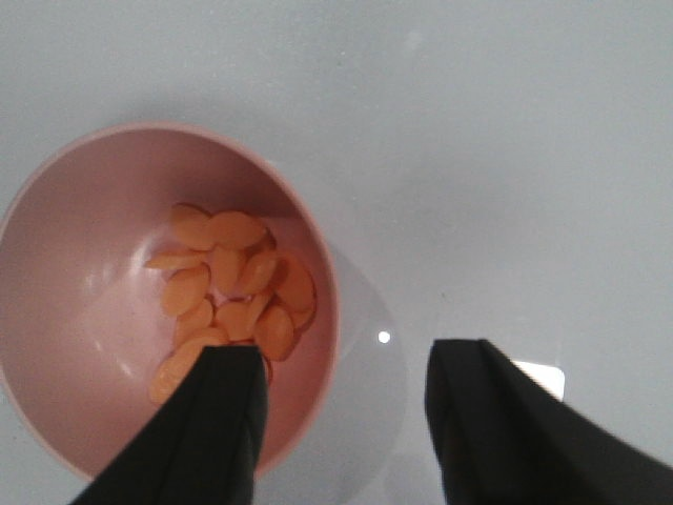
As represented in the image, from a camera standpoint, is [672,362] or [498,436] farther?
[672,362]

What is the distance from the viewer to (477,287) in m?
0.223

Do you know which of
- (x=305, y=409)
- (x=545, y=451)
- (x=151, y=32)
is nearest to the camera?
(x=545, y=451)

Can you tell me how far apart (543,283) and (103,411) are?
193 mm

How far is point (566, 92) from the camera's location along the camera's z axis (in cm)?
21.7

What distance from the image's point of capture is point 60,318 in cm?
22.2

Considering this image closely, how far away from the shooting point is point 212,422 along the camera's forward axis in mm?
83

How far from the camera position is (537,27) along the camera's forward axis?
0.719ft

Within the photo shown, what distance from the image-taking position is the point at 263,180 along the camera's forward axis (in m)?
0.192

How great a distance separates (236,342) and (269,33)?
14.0cm

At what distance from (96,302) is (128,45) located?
0.120 meters

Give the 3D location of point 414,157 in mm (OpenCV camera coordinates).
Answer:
(36, -36, 227)

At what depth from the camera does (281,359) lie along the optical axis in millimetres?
218

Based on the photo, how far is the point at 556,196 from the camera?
0.218 meters

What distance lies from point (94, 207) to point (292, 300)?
91 mm

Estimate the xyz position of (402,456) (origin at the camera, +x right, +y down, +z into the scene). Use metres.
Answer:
(0.030, 0.095, 0.230)

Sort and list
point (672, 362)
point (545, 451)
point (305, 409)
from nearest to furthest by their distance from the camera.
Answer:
point (545, 451) < point (305, 409) < point (672, 362)

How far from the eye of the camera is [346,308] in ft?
0.762

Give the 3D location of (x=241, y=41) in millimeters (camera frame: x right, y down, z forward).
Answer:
(-42, -91, 238)

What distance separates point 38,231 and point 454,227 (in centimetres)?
17.0

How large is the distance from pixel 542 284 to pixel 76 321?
0.661 ft

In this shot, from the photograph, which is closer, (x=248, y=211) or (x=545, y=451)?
(x=545, y=451)

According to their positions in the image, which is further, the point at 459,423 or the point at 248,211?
the point at 248,211
